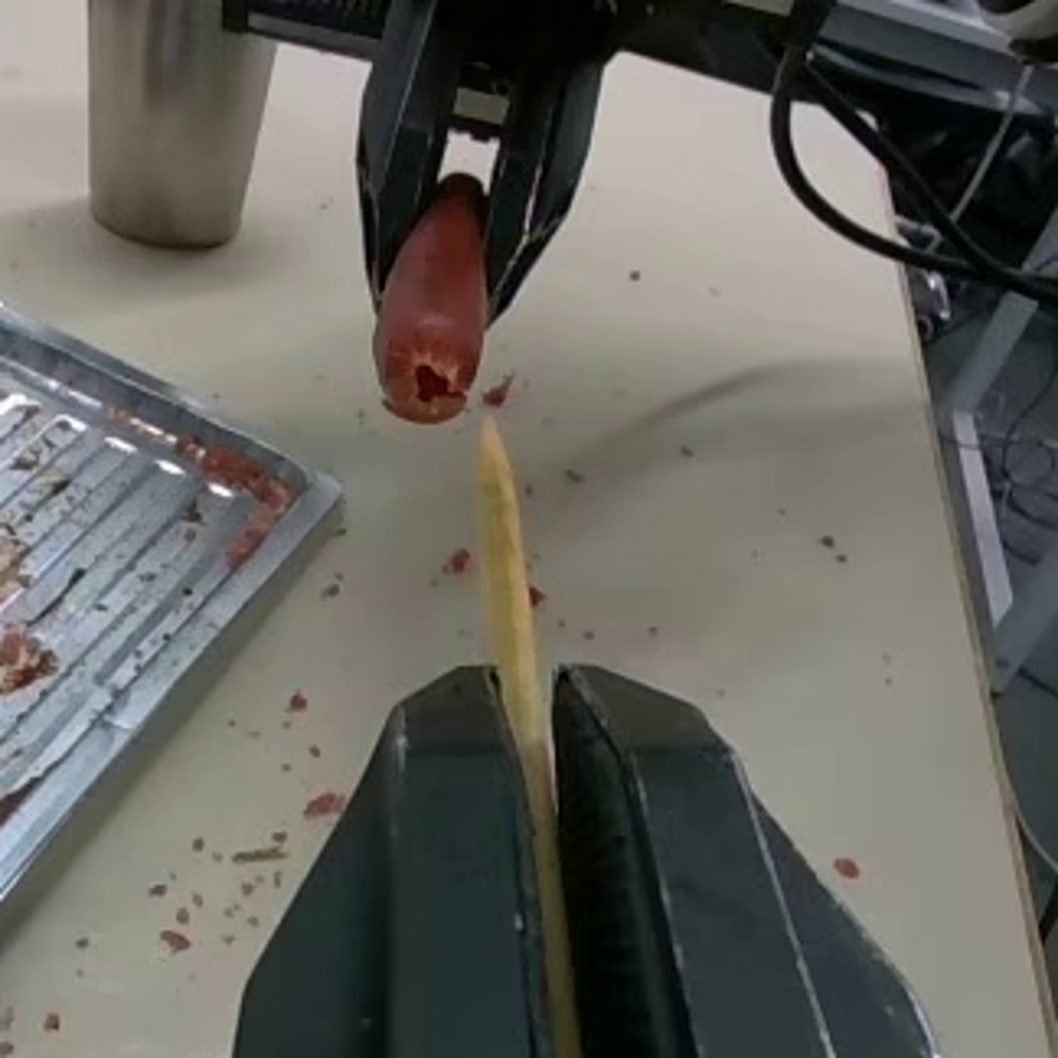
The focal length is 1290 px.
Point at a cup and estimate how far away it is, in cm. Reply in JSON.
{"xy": [181, 86], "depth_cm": 36.1}
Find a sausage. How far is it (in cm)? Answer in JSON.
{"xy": [432, 302], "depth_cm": 19.0}
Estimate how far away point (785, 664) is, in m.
0.284
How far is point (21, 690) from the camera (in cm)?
23.1
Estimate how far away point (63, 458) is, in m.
0.287
